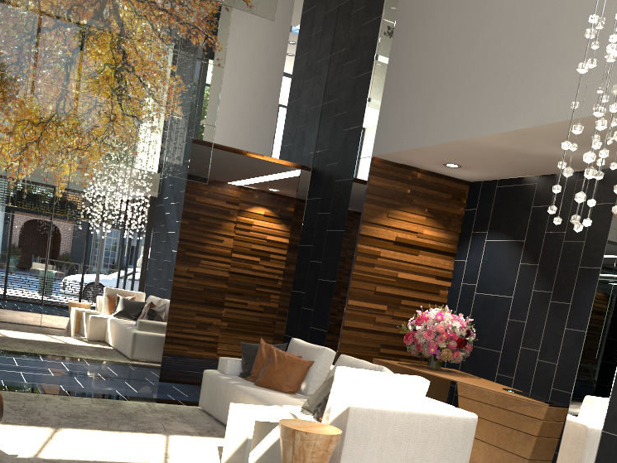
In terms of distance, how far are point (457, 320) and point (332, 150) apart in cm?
258

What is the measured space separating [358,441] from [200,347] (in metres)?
7.39

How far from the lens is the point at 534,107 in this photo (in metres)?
5.84

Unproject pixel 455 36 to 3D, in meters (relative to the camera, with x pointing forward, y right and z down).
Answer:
(6.96, 1.29, -1.66)

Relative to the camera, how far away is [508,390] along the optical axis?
625 cm

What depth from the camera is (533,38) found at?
19.8 feet

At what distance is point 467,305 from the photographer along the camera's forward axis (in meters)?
7.97

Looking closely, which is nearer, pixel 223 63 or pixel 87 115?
pixel 87 115

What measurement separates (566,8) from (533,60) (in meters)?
0.39

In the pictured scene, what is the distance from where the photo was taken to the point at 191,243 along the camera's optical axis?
1141cm

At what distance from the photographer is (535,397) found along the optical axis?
5.98 metres

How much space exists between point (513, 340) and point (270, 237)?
5.56m

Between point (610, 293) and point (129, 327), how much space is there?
518cm

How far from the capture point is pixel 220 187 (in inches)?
458

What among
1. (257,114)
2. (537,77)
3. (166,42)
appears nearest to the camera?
(537,77)

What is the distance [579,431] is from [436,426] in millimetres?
958

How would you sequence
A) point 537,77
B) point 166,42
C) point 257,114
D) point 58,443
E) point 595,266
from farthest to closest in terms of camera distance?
1. point 257,114
2. point 166,42
3. point 595,266
4. point 537,77
5. point 58,443

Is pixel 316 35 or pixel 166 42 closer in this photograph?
pixel 166 42

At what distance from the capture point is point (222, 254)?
1163cm

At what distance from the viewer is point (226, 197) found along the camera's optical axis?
38.3 feet

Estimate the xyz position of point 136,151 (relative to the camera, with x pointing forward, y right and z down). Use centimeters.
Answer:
(718, -167, -75)

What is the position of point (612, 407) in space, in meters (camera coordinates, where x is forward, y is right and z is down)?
(4.54, 1.94, 1.11)

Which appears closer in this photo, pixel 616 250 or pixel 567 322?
pixel 616 250
